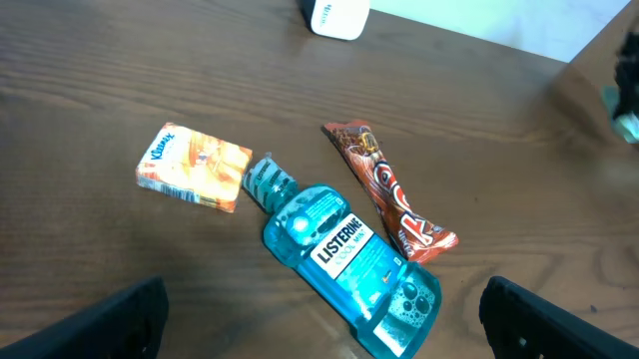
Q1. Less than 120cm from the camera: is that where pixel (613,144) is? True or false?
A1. true

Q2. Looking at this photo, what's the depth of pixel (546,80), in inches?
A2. Maybe 29.2in.

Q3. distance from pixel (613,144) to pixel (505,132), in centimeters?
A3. Best guess: 33.5cm.

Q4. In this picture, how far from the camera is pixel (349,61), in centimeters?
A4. 46.3cm or so.

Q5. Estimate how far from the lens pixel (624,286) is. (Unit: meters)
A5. It's roughly 0.380m from the lens.

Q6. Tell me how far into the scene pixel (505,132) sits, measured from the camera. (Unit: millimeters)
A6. About 510mm from the camera.

